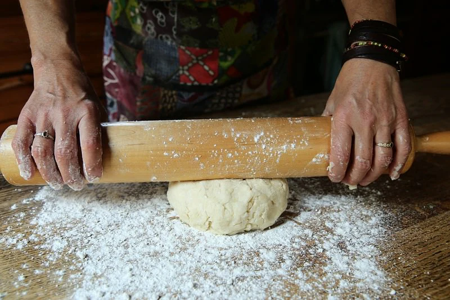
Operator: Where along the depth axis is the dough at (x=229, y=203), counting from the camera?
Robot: approx. 60.6 cm
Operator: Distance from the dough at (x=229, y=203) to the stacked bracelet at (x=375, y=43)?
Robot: approx. 24.2 cm
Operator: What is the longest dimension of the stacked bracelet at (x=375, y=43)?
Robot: approx. 7.0 cm
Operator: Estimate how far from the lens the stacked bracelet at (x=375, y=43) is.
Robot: approx. 61.1 cm
